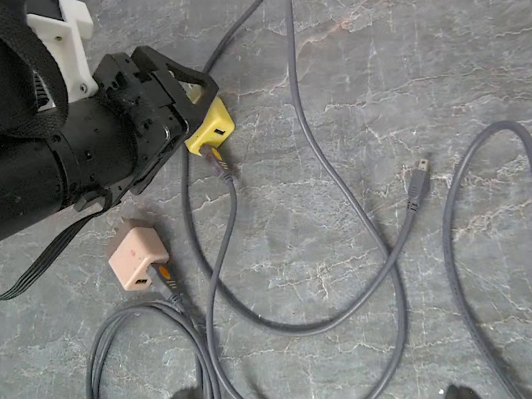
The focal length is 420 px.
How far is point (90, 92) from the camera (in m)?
0.278
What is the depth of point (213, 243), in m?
0.351
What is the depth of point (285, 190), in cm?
32.9
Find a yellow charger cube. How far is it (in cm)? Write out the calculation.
Position in the image: (218, 126)
Edges: (196, 154), (226, 110)
Apparent size = sqrt((226 - 196)**2 + (154 - 110)**2) = 53 px
Physical size ~ 4.5 cm
Depth = focal length * physical size / apparent size = 420 * 4.5 / 53 = 35.7 cm
